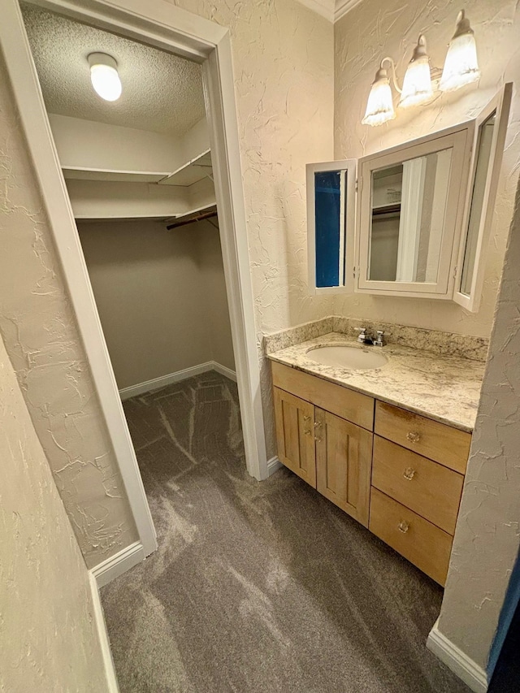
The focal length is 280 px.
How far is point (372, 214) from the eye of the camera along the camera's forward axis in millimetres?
1398

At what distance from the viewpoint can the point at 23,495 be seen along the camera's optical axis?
2.01 feet

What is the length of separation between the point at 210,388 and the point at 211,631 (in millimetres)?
2024

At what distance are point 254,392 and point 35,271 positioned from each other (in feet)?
3.53

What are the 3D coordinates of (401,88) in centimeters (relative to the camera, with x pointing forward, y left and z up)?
(125, -62, 113)

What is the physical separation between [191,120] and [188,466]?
2482 mm

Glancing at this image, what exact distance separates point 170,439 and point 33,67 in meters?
2.05

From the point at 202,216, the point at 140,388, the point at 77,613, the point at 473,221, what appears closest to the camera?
the point at 77,613

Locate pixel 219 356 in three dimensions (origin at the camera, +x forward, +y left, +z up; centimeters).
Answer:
(327, 46, -11)

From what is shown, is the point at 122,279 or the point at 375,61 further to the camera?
the point at 122,279

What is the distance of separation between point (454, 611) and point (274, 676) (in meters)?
0.62

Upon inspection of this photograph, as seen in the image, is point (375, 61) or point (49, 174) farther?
point (375, 61)

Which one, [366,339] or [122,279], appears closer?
[366,339]

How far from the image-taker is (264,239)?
4.62ft

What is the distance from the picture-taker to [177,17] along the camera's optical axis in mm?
993

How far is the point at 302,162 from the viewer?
57.6 inches

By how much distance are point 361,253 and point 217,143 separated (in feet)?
2.77

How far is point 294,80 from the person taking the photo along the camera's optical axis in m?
1.33

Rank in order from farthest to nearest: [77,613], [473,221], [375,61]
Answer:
[375,61] > [473,221] > [77,613]

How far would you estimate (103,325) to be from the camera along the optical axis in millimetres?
2654

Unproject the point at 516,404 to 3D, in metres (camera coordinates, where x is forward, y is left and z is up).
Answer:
(0.61, -0.55, -0.13)

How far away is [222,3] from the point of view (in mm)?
1081

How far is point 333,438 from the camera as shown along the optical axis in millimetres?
1326
